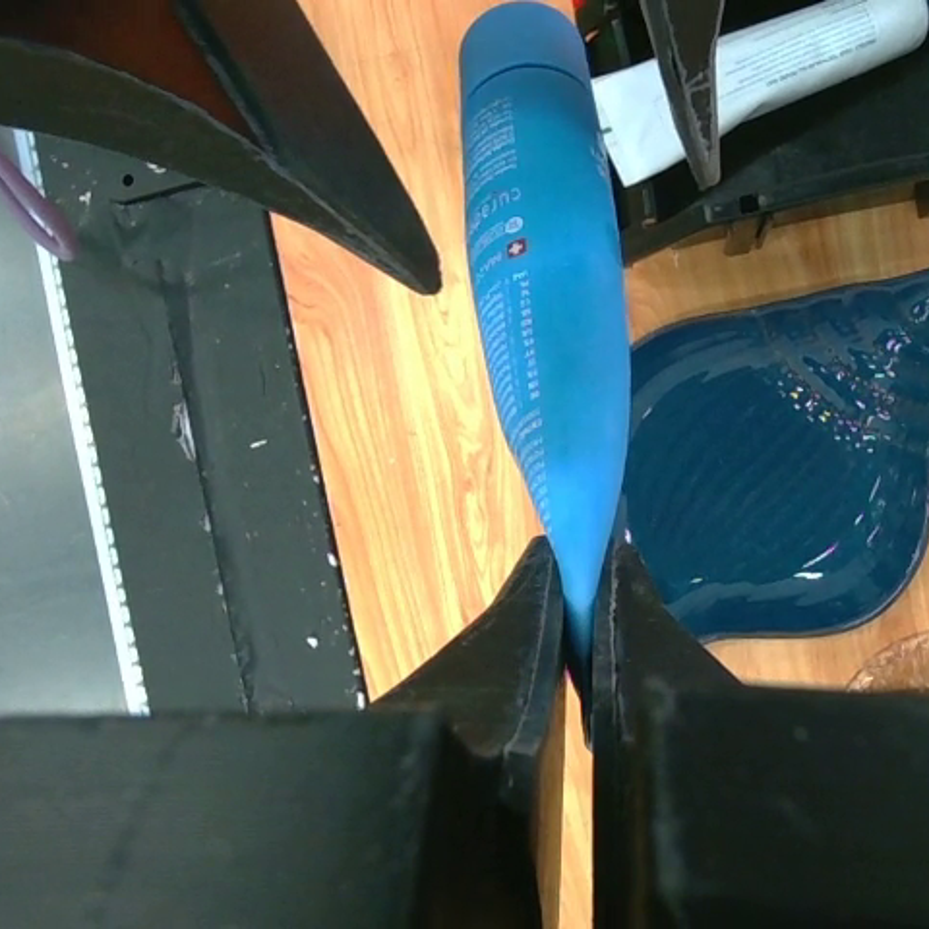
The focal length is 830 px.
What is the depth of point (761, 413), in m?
0.380
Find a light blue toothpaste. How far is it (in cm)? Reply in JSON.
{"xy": [550, 293], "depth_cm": 13.8}
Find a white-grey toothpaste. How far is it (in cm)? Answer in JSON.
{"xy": [790, 57], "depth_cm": 35.3}
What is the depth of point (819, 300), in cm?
36.7
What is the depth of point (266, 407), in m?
0.428
